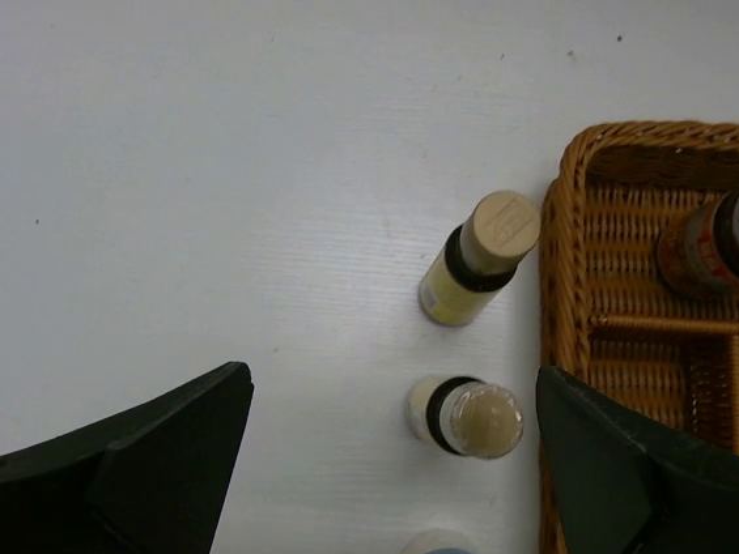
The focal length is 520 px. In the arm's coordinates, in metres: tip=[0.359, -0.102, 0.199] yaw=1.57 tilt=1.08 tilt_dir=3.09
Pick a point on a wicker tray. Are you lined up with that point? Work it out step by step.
Wicker tray: at (737, 371)
Where the gripper would land if it went straight down: (376, 398)
Error right in the picture ≈ 0.207 m
Error up in the picture ≈ 0.015 m
Picture right, in the arm's axes = (cos(yaw), sin(yaw)) = (cos(1.57), sin(1.57)) = (0.001, 1.000)
Picture up, in the arm's axes = (-sin(yaw), cos(yaw)) = (-1.000, 0.001)
Move = error right * picture right + error up * picture up = 0.207 * (0.001, 1.000) + 0.015 * (-1.000, 0.001) = (-0.015, 0.207) m
Goal = tip + move = (0.359, -0.102) + (-0.015, 0.207) = (0.344, 0.105) m
Distance to move = sqrt((-0.015)^2 + 0.207^2) = 0.208 m
Lined up (within 0.02 m)? 0.208 >= 0.02, so no
